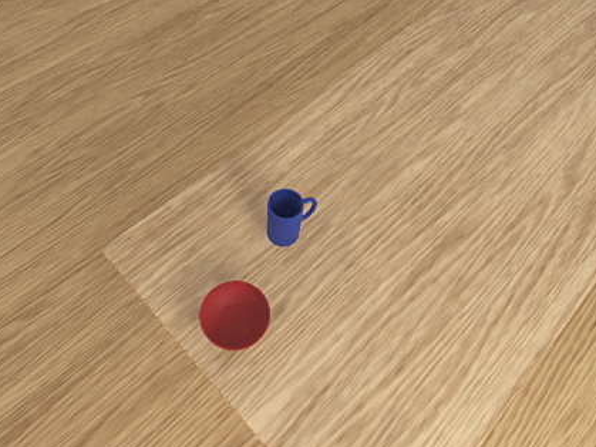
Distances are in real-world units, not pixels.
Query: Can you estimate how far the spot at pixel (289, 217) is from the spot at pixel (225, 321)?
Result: 24 cm
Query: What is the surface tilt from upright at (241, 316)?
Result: 90°
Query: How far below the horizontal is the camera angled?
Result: 61°
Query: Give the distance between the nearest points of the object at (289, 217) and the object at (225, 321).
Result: 11 cm
